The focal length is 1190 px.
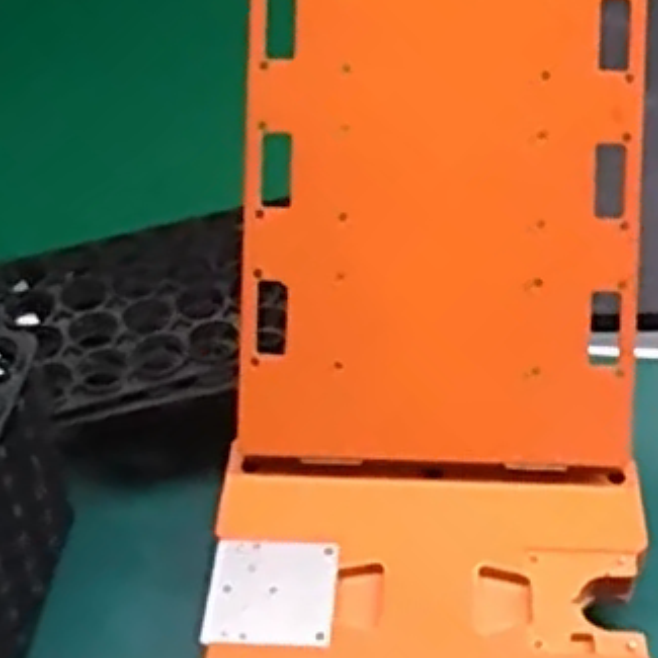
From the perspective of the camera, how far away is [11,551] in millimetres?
469

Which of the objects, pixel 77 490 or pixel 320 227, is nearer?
pixel 320 227

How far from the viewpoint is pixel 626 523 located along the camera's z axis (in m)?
0.475

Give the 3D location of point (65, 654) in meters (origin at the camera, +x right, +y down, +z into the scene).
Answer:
(-0.100, 0.125, 0.490)

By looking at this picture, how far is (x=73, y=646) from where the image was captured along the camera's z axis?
1.612 ft

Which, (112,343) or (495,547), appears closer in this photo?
(495,547)

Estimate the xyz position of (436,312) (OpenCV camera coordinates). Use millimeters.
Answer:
(44, -7, 483)

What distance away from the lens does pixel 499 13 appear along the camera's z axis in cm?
46.7

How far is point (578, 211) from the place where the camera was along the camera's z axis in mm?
471

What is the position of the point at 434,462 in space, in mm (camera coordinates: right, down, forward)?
(44, 54, 497)

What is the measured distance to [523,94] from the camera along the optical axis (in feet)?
1.537

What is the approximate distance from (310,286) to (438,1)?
12.7 centimetres

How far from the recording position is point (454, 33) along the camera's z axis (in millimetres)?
471

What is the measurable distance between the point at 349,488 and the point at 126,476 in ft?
0.363

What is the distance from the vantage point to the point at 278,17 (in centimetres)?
47.7

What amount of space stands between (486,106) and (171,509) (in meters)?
0.216

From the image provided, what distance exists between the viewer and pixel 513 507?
487 millimetres

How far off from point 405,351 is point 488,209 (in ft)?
0.220

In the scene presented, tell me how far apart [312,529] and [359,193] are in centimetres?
13.4

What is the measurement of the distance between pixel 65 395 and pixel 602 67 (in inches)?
10.16

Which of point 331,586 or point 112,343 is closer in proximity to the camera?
point 331,586
